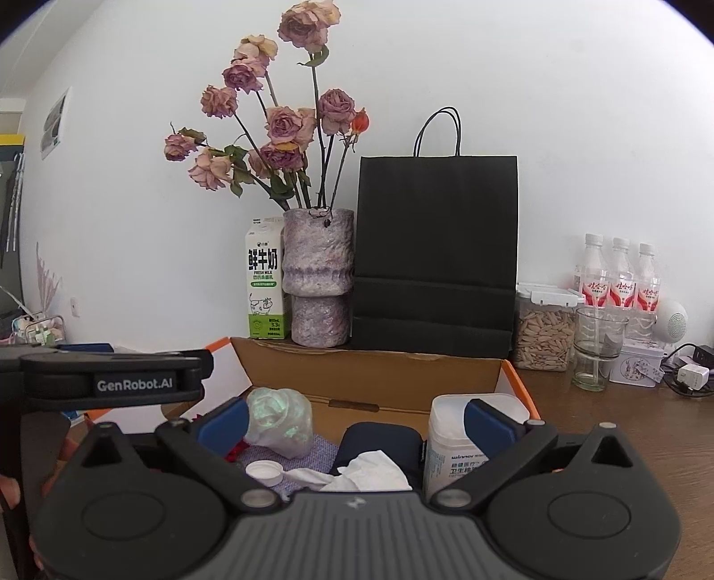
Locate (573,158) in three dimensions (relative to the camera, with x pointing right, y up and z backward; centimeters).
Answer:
(39.0, 29.9, -45.4)

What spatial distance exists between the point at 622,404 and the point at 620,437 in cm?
40.2

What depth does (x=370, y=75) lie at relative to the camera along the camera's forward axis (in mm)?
532

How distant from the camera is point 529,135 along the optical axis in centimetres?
47.2

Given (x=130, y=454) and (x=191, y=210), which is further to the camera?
(x=191, y=210)

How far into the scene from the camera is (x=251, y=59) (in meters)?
0.356

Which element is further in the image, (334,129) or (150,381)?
(334,129)

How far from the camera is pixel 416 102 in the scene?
1.712 ft

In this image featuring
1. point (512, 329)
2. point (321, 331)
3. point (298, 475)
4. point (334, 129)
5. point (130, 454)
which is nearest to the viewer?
point (130, 454)

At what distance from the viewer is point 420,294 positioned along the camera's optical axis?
49.9 cm

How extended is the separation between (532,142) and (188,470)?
0.649m

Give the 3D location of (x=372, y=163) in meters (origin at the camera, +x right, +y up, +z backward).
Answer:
(0.024, 0.255, -0.488)

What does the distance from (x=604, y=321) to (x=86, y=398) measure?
558 millimetres

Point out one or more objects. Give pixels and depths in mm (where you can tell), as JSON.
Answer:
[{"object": "dark blue pouch", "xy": [379, 441], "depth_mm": 258}, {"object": "small white cap", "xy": [264, 473]}, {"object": "dark brown wood-grain bench", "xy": [624, 428]}, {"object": "empty glass", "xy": [598, 347]}, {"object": "frosted white tub", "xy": [460, 439]}, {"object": "purple woven cloth", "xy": [320, 446], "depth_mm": 286}]

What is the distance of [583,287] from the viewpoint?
18.03 inches

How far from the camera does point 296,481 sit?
0.172 metres

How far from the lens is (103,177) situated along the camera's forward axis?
2.808 ft

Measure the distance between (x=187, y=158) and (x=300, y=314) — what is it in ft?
1.847
